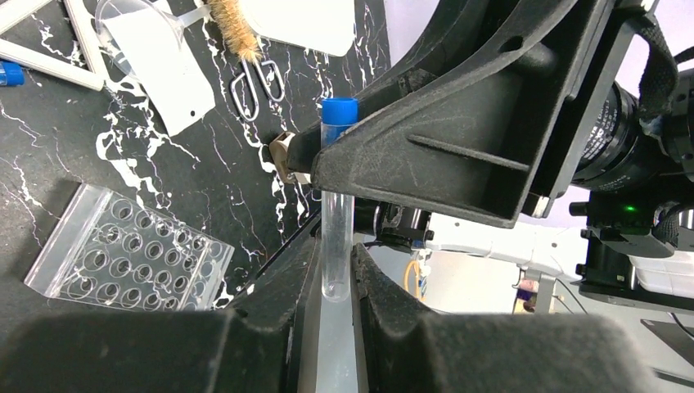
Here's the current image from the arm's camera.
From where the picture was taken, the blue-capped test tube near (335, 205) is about 13 centimeters away.
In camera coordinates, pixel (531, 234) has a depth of 45 centimeters.
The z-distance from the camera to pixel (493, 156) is 12 centimeters.
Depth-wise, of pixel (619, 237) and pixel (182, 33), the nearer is pixel (619, 237).
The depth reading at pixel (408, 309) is 7 centimeters.
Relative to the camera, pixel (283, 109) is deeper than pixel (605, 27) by 30 centimeters.
